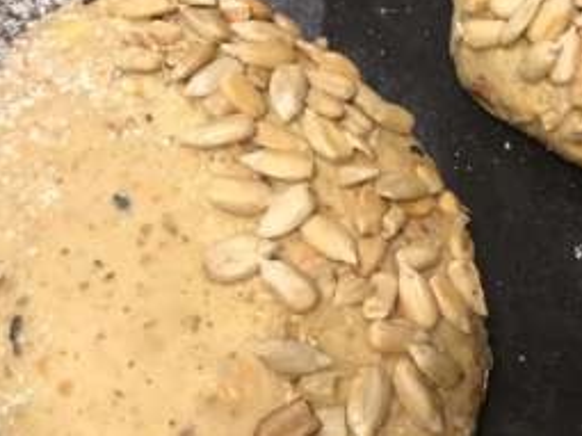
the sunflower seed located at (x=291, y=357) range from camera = 34 cm
